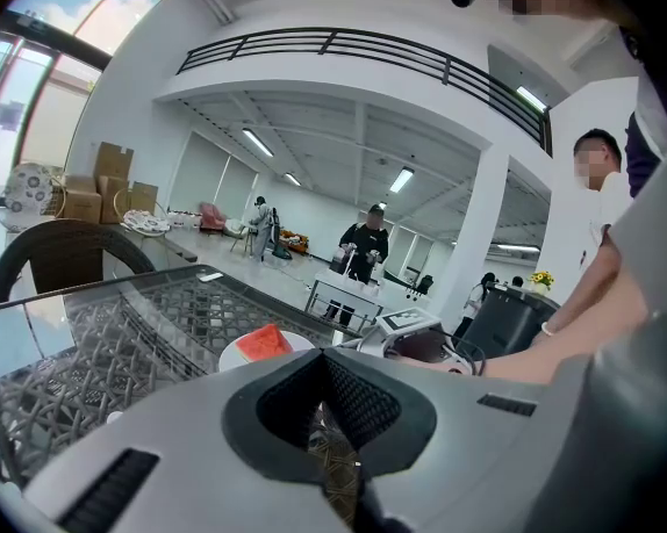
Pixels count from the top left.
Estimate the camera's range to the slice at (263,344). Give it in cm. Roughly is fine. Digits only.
23
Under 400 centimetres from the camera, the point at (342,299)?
yes
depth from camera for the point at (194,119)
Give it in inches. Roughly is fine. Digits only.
91
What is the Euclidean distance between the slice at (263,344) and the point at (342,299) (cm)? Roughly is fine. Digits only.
134
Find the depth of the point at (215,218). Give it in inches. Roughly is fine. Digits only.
155
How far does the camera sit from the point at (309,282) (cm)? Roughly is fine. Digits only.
355
